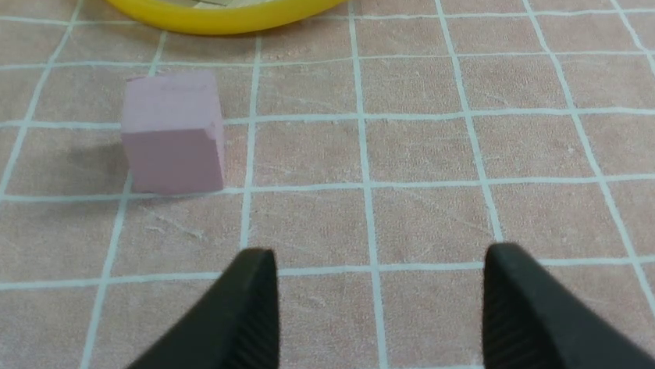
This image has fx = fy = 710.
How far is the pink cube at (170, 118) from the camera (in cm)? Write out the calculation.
Physical size ≈ 4.7 cm
Edge pixels: (167, 74), (177, 194)
Size in pixels = √((177 − 167)² + (194 − 74)²) = 120 px
Depth = focal length × physical size / size in pixels = 710 × 4.7 / 120 = 27.8 cm
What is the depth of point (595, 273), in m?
0.257
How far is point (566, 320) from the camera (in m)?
0.089
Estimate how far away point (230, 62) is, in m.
0.344
